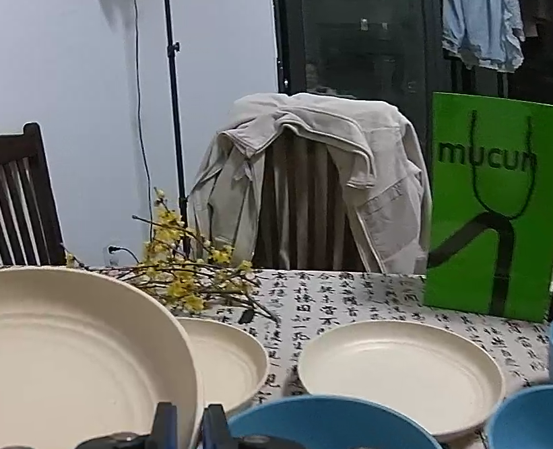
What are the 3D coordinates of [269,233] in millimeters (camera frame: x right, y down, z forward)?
(-21, 27, 1414)

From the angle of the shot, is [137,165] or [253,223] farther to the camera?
[137,165]

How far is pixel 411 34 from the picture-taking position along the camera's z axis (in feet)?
6.612

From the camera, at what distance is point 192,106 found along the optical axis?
187.0 cm

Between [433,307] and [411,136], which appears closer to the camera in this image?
[433,307]

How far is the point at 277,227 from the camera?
1.414 meters

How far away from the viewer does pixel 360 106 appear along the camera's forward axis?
1.327 metres

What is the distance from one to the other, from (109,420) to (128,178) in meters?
1.912

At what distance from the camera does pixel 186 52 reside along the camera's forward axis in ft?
5.955

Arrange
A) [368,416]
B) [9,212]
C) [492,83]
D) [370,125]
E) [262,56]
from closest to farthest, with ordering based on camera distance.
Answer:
[368,416]
[9,212]
[370,125]
[262,56]
[492,83]

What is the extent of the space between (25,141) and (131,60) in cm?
84.9

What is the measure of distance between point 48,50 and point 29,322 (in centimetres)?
141.8

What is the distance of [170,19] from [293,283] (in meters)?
1.413

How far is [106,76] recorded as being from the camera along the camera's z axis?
1772mm

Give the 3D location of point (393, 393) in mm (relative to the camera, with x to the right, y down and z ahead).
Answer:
(117, 158, 456)

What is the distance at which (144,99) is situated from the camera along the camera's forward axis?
72.07 inches

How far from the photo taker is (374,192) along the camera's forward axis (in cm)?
130.1

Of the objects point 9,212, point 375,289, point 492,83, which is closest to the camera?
point 375,289

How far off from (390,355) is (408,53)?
181.6 cm

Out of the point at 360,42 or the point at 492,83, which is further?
the point at 492,83

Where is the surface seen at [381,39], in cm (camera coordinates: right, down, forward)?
(47.6, -80.8, 205.3)

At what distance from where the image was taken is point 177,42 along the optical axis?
1.790 meters

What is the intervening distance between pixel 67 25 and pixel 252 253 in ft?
3.170
